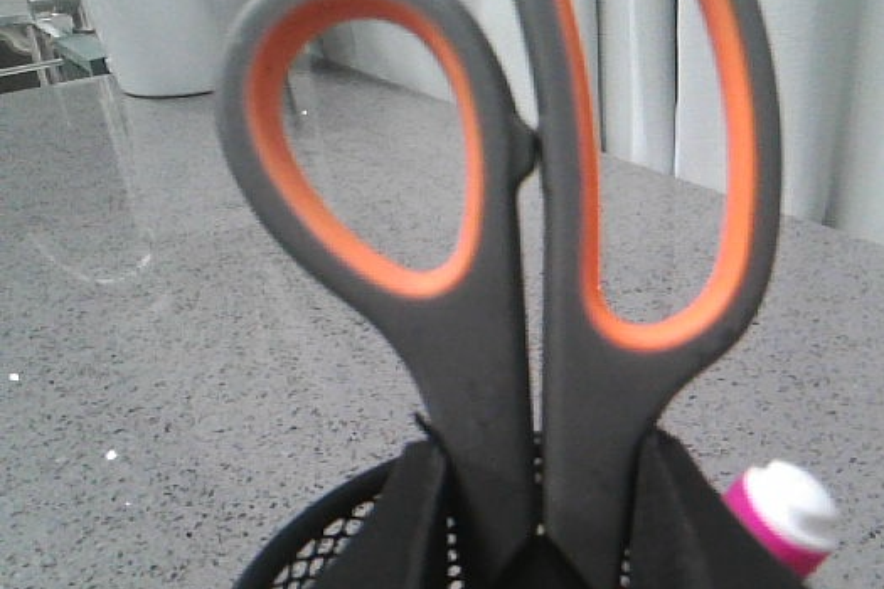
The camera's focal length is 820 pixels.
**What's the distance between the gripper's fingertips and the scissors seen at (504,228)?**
4 cm

